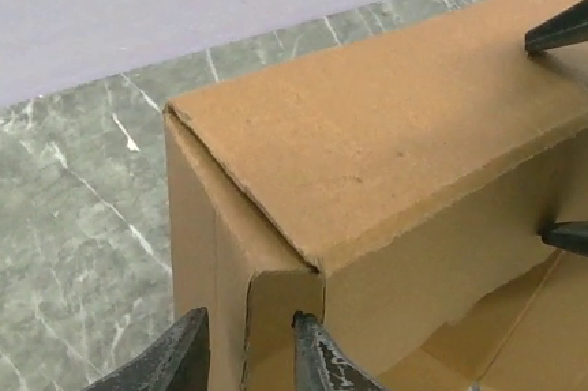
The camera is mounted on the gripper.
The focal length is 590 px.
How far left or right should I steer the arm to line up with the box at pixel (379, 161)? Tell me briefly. About 3.3 cm right, I think.
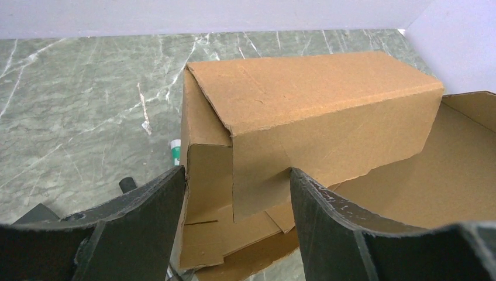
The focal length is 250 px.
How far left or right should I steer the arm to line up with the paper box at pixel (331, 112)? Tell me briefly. About 5.3 cm right, I think.
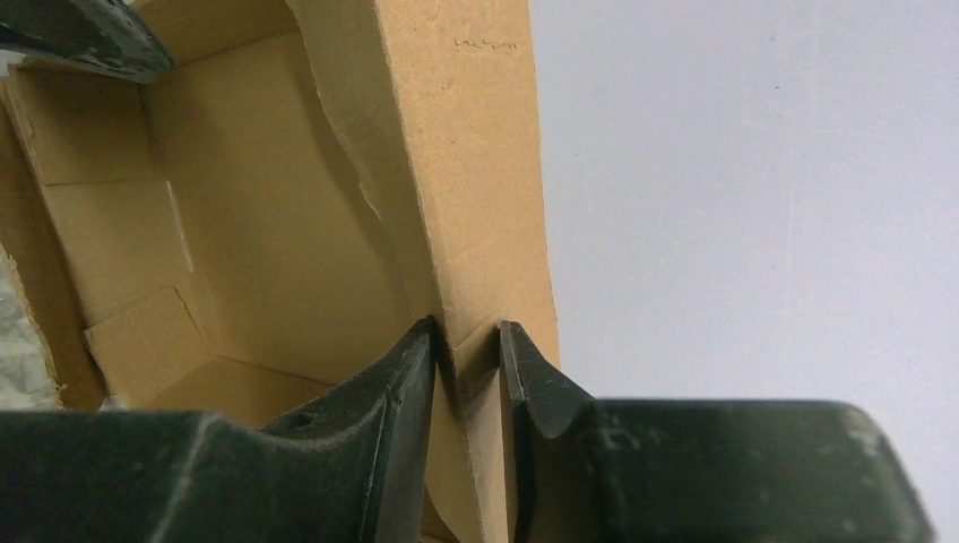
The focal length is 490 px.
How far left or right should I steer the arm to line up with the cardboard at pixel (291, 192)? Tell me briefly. About 9.5 cm left, I think.
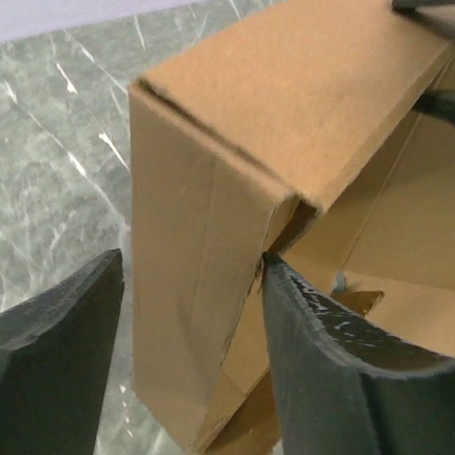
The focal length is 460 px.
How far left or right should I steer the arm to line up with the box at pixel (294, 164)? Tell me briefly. About 2.8 cm right, I think.
